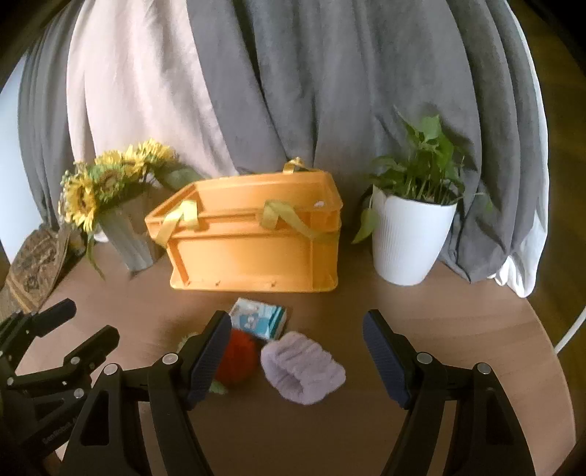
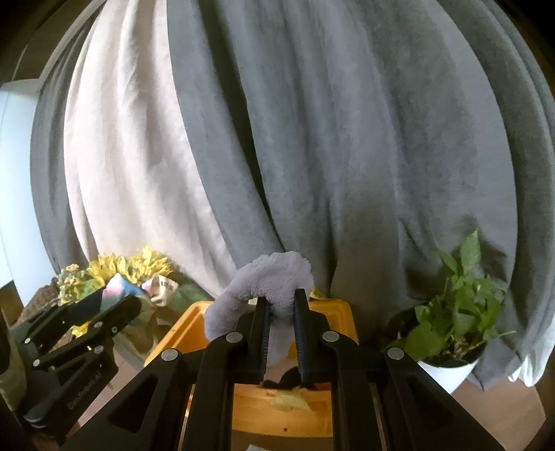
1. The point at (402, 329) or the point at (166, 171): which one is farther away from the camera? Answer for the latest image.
the point at (166, 171)
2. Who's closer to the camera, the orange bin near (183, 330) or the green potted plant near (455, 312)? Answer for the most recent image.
the green potted plant
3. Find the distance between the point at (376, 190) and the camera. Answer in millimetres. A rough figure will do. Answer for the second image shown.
232 millimeters
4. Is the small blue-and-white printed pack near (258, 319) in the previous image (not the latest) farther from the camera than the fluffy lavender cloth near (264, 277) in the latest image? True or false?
true
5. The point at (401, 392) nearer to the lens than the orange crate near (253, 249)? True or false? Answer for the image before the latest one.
true
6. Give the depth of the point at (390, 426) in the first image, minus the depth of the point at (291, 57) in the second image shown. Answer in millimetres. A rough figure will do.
-78 millimeters
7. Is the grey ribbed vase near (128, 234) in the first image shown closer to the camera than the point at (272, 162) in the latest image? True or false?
false
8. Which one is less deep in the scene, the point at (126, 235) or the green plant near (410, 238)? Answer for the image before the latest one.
the green plant near (410, 238)
